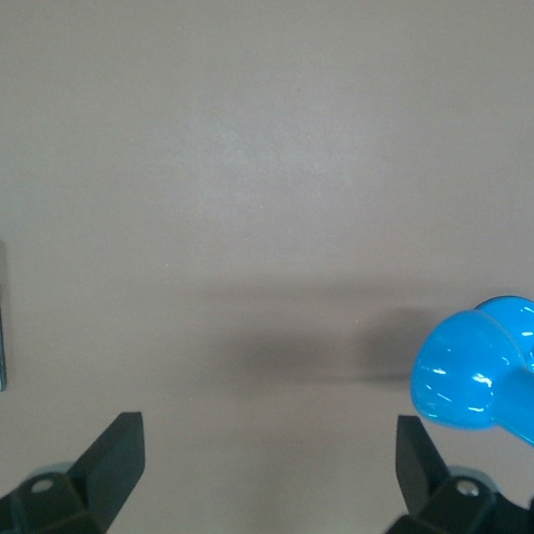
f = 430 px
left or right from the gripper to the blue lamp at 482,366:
right
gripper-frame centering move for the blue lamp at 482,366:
16.4 centimeters to the right; 4.6 centimeters down
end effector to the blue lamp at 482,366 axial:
19.4 centimeters
